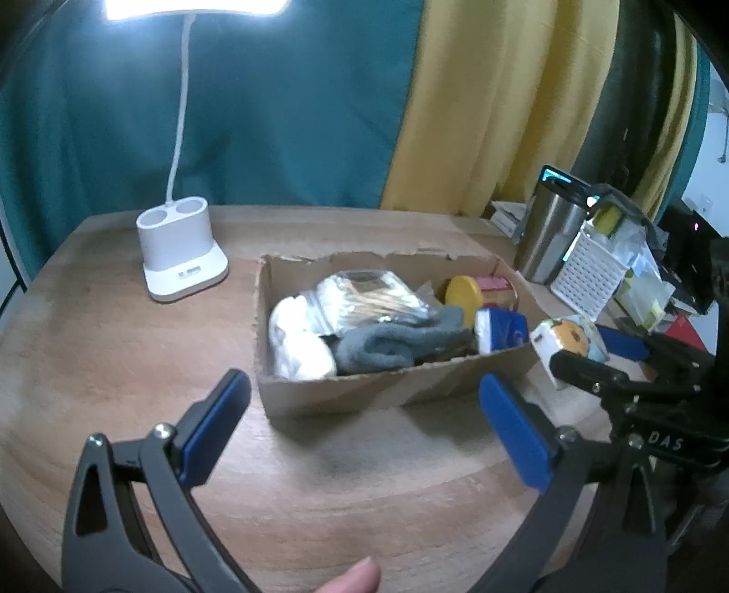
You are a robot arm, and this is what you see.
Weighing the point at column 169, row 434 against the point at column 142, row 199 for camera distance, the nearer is the point at column 169, row 434.
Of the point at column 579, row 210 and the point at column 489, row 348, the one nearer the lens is the point at column 489, row 348.
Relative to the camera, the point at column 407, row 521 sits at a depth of 144 mm.
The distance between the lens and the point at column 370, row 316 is 203 mm.
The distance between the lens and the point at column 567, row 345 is 140 mm.
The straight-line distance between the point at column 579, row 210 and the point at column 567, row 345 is 285 mm.
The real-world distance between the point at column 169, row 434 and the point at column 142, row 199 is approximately 508 mm.
